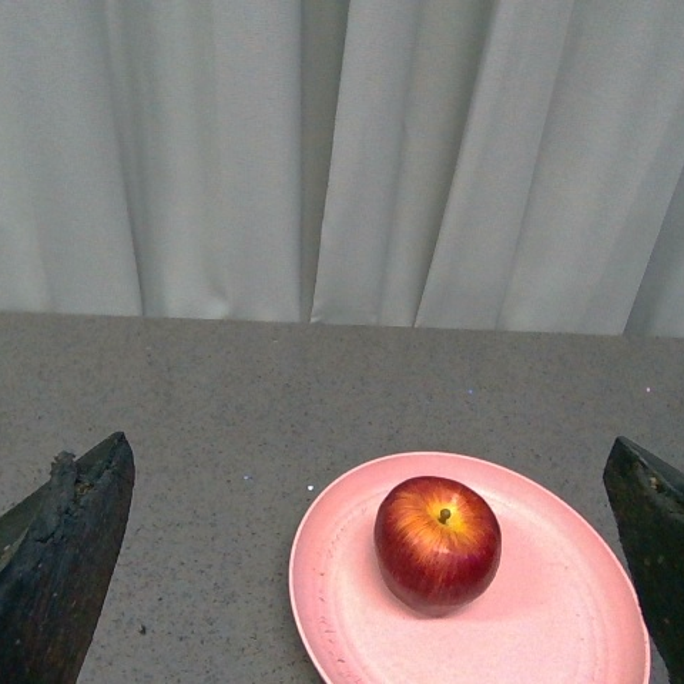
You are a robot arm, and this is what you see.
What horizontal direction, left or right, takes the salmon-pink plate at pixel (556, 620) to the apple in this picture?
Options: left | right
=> left
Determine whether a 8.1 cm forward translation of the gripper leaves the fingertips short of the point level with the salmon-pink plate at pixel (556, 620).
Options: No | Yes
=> Yes
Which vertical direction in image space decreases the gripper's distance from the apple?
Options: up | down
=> down
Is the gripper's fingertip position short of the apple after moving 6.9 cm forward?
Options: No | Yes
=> Yes
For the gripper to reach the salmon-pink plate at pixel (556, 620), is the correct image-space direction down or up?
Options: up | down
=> down
